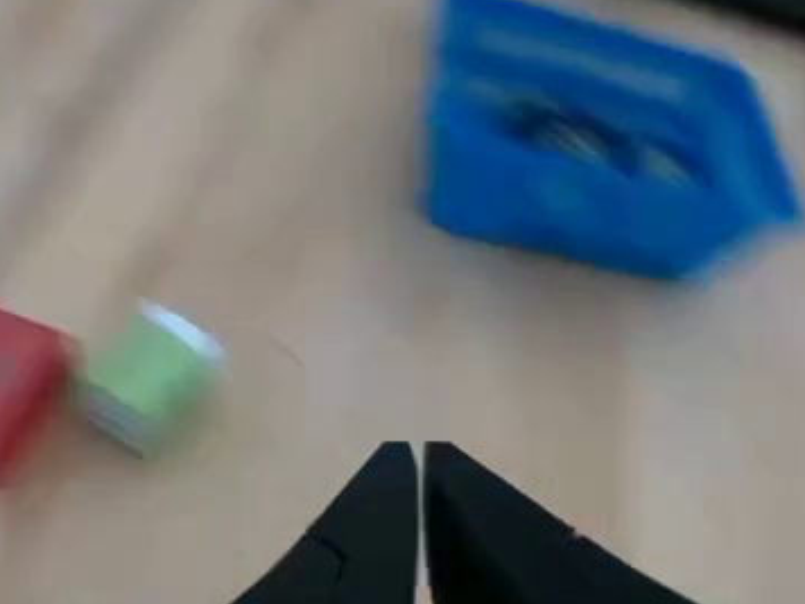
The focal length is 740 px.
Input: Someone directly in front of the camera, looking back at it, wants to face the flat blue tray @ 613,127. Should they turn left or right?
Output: left
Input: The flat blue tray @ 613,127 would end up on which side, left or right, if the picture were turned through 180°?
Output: left
